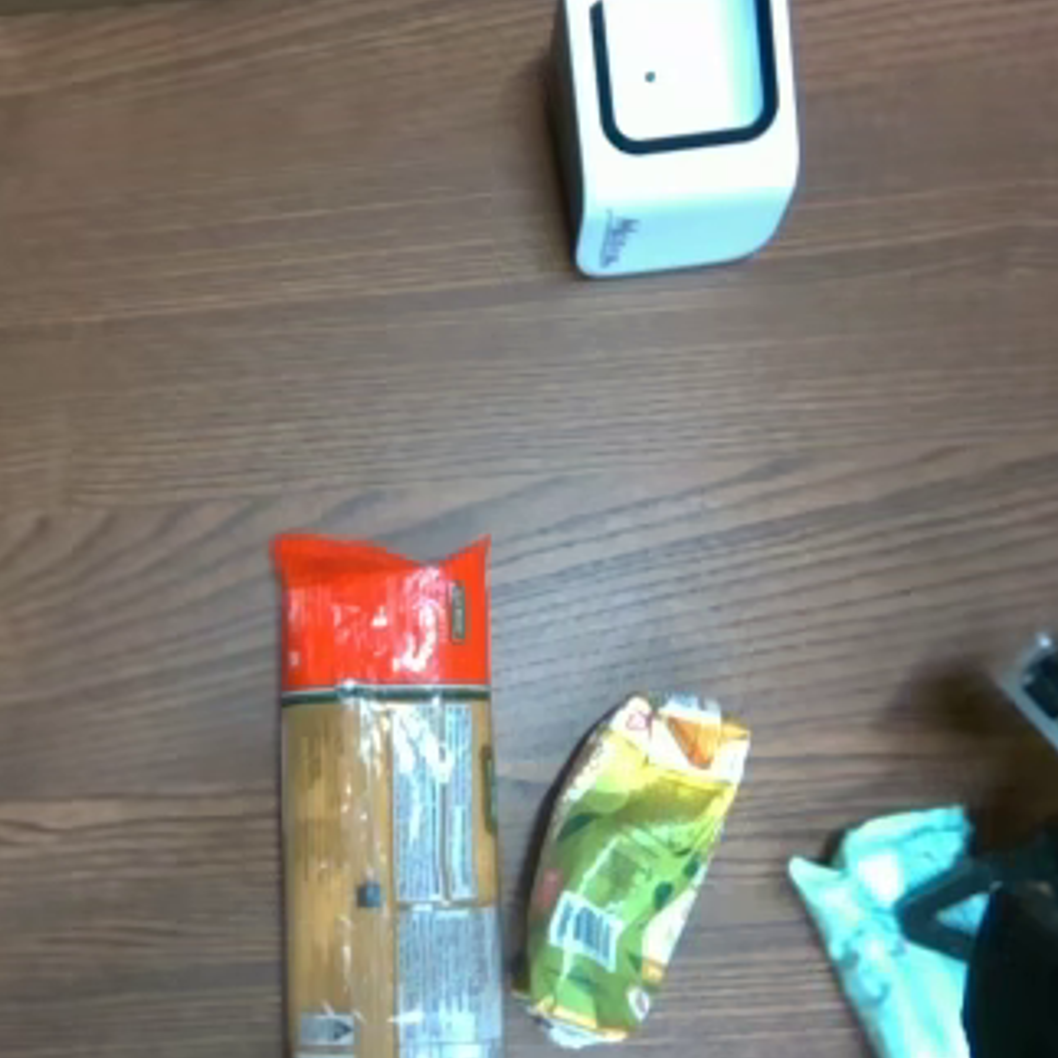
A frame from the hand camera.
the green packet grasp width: 6.1 centimeters
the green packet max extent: 13.3 centimeters
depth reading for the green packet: 40.3 centimeters
